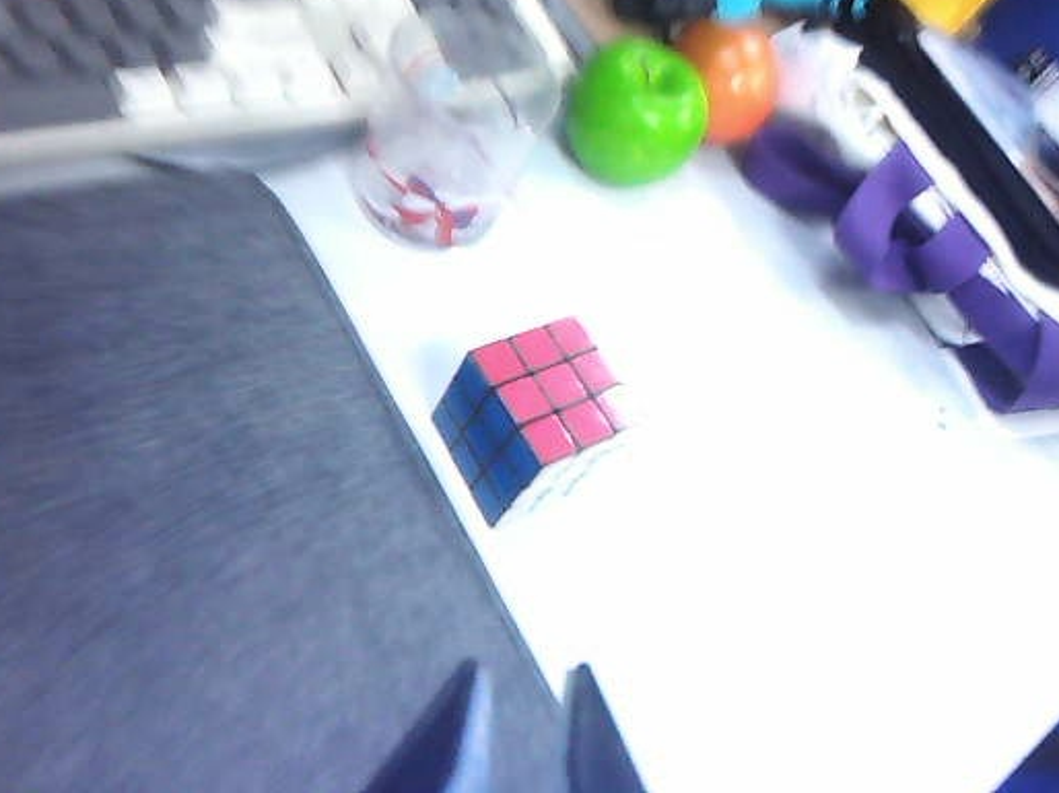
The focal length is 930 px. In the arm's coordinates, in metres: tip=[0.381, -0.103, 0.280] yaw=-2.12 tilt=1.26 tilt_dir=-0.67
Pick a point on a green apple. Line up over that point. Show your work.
Green apple: pixel (637, 112)
Where the gripper would land: below the picture
Gap right in the picture ≈ 0.087 m
Gap up in the picture ≈ 0.372 m
Picture right, in the arm's axes = (cos(yaw), sin(yaw)) = (cos(-2.12), sin(-2.12)) = (-0.522, -0.853)
Picture up, in the arm's axes = (-sin(yaw), cos(yaw)) = (0.853, -0.522)
Move = gap right × picture right + gap up × picture up = 0.087 × (-0.522, -0.853) + 0.372 × (0.853, -0.522) = (0.272, -0.268) m
New position = tip + move = (0.381, -0.103) + (0.272, -0.268) = (0.653, -0.371) m
Distance to move = √(0.272² + (-0.268)²) = 0.382 m
Lined up before moving (within 0.02 m)? 0.382 ≥ 0.02, so no
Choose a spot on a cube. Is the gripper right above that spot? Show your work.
Cube: pixel (528, 402)
Where the gripper would land: below the picture
Gap right in the picture ≈ 0.046 m
Gap up in the picture ≈ 0.176 m
Picture right, in the arm's axes = (cos(yaw), sin(yaw)) = (cos(-2.12), sin(-2.12)) = (-0.522, -0.853)
Picture up, in the arm's axes = (-sin(yaw), cos(yaw)) = (0.853, -0.522)
Move = gap right × picture right + gap up × picture up = 0.046 × (-0.522, -0.853) + 0.176 × (0.853, -0.522) = (0.126, -0.131) m
New position = tip + move = (0.381, -0.103) + (0.126, -0.131) = (0.507, -0.234) m
Distance to move = √(0.126² + (-0.131)²) = 0.182 m
Lined up (within 0.02 m)? 0.182 ≥ 0.02, so no
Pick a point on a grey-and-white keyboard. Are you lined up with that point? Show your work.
Grey-and-white keyboard: pixel (126, 19)
Where the gripper would land: below the picture
Gap right in the picture ≈ -0.148 m
Gap up in the picture ≈ 0.323 m
Picture right, in the arm's axes = (cos(yaw), sin(yaw)) = (cos(-2.12), sin(-2.12)) = (-0.522, -0.853)
Picture up, in the arm's axes = (-sin(yaw), cos(yaw)) = (0.853, -0.522)
Move = gap right × picture right + gap up × picture up = -0.148 × (-0.522, -0.853) + 0.323 × (0.853, -0.522) = (0.353, -0.042) m
New position = tip + move = (0.381, -0.103) + (0.353, -0.042) = (0.734, -0.145) m
Distance to move = √(0.353² + (-0.042)²) = 0.355 m
Lined up (within 0.02 m)? 0.355 ≥ 0.02, so no
